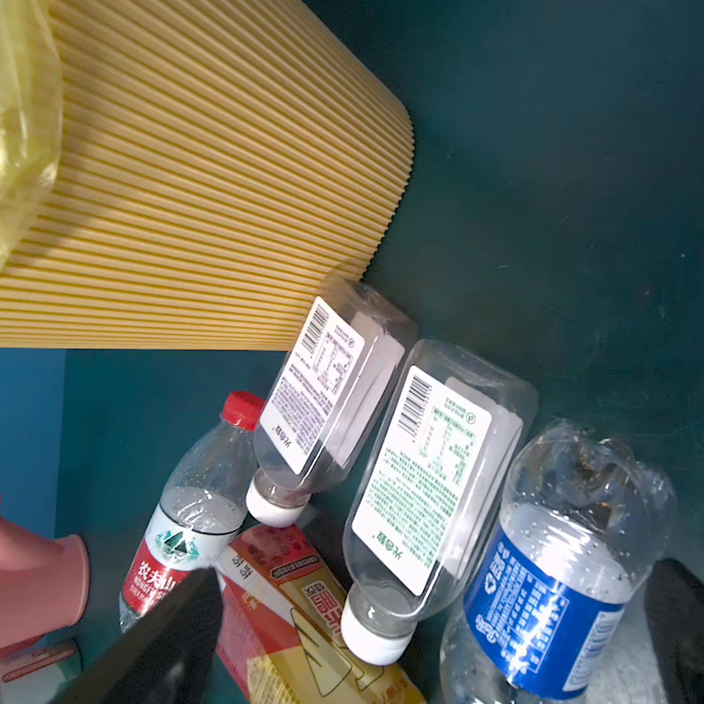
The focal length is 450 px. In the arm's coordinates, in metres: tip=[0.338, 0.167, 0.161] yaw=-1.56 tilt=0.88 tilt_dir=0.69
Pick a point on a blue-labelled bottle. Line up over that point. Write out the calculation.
Blue-labelled bottle: pixel (586, 510)
Spot straight below the gripper: (562, 511)
Error right in the picture ~ 0.007 m
Error up in the picture ~ 0.000 m
Picture right, in the arm's axes = (cos(yaw), sin(yaw)) = (cos(-1.56), sin(-1.56)) = (0.011, -1.000)
Picture up, in the arm's axes = (-sin(yaw), cos(yaw)) = (1.000, 0.011)
Move = error right * picture right + error up * picture up = 0.007 * (0.011, -1.000) + 0.000 * (1.000, 0.011) = (0.000, -0.007) m
Goal = tip + move = (0.338, 0.167) + (0.000, -0.007) = (0.338, 0.160) m
Length of the move = sqrt(0.000**2 + (-0.007)**2) = 0.007 m
Lined up to begin with (within 0.02 m)? 0.007 < 0.02, so yes
